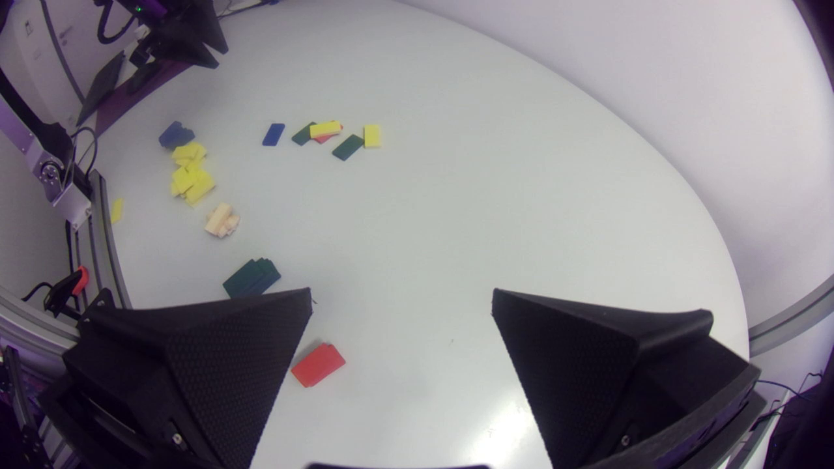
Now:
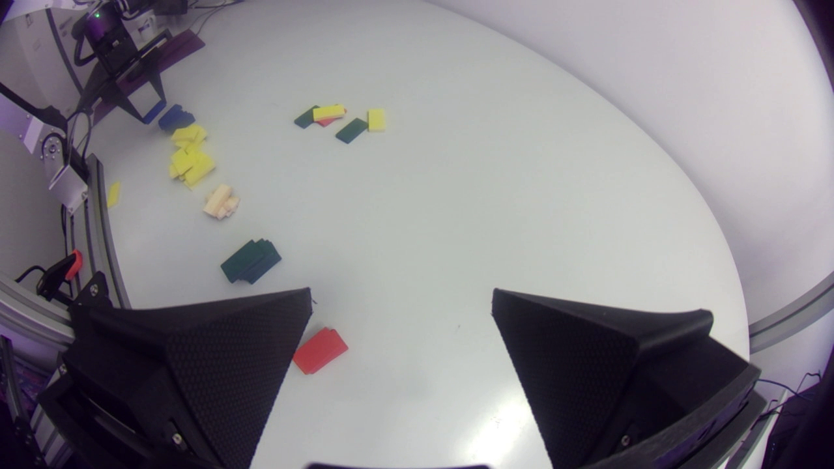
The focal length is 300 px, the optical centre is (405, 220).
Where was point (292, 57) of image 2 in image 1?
[289, 71]
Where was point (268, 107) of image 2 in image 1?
[266, 124]
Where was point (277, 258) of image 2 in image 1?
[277, 276]
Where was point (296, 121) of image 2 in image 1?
[293, 138]
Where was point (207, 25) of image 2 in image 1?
hidden
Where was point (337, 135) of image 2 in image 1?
[334, 152]
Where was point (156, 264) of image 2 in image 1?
[160, 280]
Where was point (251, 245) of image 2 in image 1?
[252, 265]
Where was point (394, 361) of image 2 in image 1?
[390, 374]
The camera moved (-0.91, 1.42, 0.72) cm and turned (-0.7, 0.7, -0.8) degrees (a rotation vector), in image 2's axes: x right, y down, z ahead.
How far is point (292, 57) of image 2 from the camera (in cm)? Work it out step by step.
In image 1: (289, 71)
Lens distortion: too large to triangulate
Depth by eye ≈ 46.3 cm
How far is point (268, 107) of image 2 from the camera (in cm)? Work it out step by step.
In image 1: (266, 124)
Lens distortion: too large to triangulate
Depth by eye ≈ 38.6 cm
